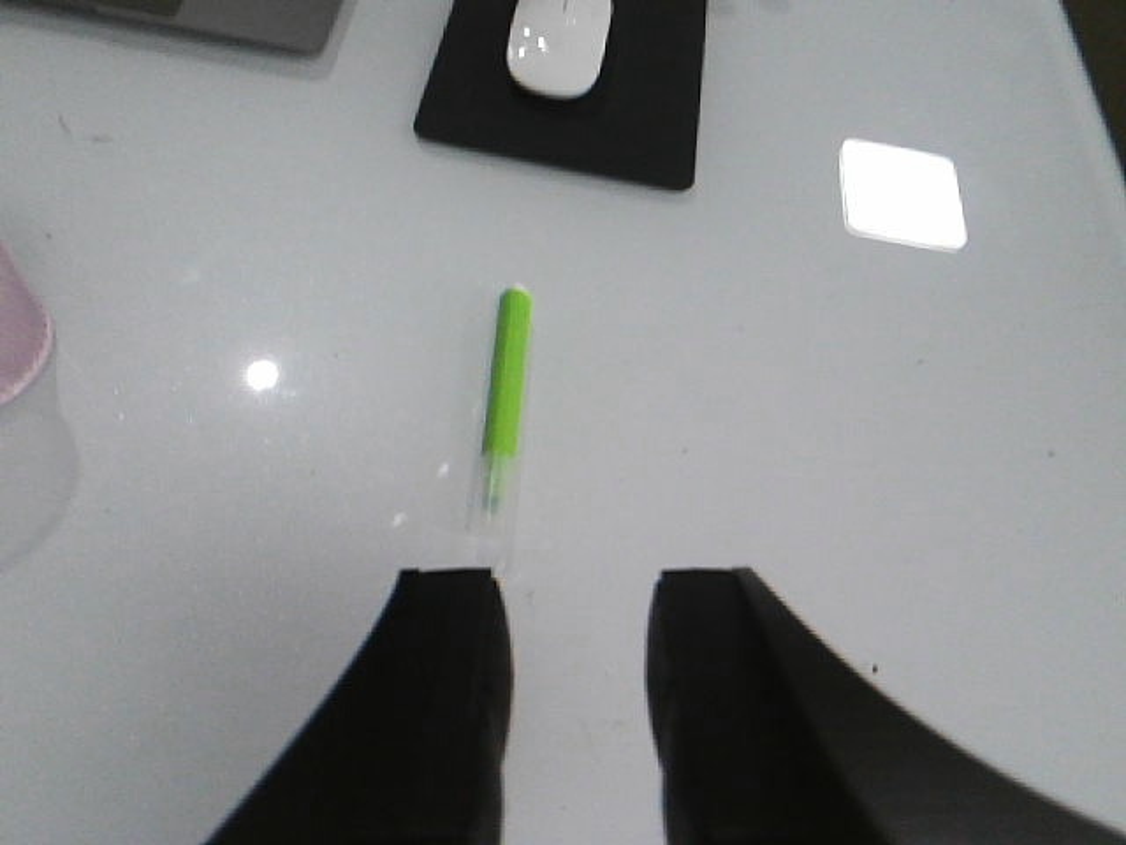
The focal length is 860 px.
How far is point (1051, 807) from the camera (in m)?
0.066
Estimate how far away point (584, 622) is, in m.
0.362
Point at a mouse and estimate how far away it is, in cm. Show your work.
Position in the image: (556, 36)
Edges: (507, 50), (604, 50)
Size in pixels = 604 − 507 = 97 px
Actual size ≈ 5.7 cm
Depth = focal length × actual size / size in pixels = 860 × 5.7 / 97 = 50.5 cm
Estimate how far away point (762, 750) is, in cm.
8.1
